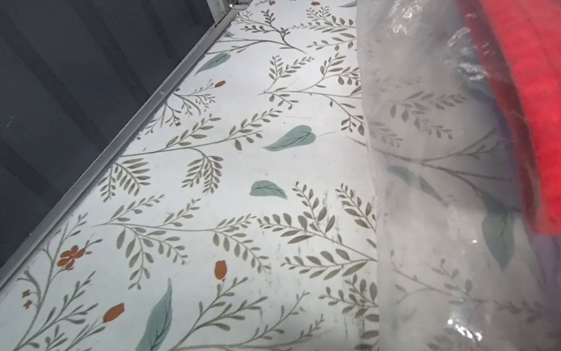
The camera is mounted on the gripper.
the point at column 438, row 324 distance to camera (centimeters) = 13
the point at column 157, row 20 depth value (centimeters) = 39
range to the point at column 363, row 156 (centimeters) = 20
depth to the point at column 334, row 213 (centimeters) = 18
less depth (the point at column 546, row 81 vs the point at column 244, row 131) = point at column 546, row 81
dist the point at column 546, row 81 to the point at column 244, row 131 (centimeters) = 18
the point at column 147, row 164 camera depth (centimeters) = 25
